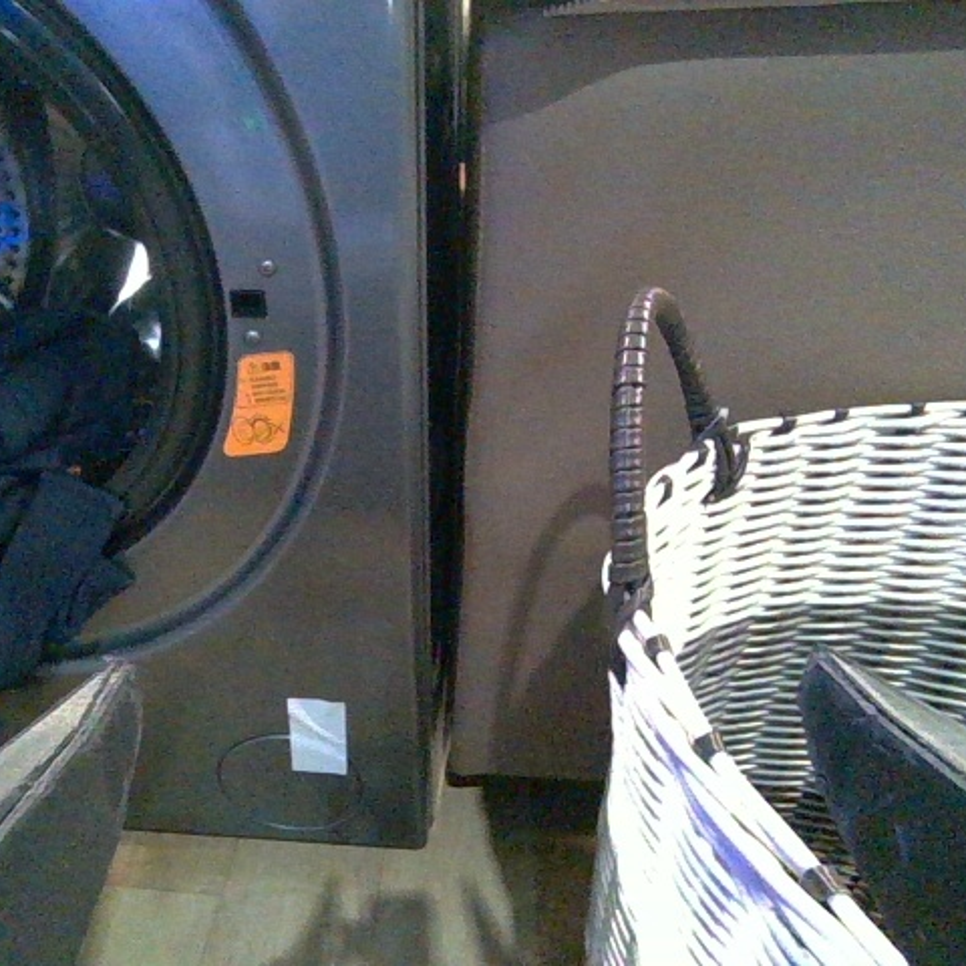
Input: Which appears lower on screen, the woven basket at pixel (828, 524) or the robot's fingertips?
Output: The robot's fingertips.
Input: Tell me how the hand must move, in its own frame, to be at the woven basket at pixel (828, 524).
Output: 229 mm to the right; 160 mm down; 288 mm forward.
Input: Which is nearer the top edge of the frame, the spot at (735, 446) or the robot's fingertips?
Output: The spot at (735, 446).
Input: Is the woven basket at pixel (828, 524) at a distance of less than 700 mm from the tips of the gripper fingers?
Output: Yes.
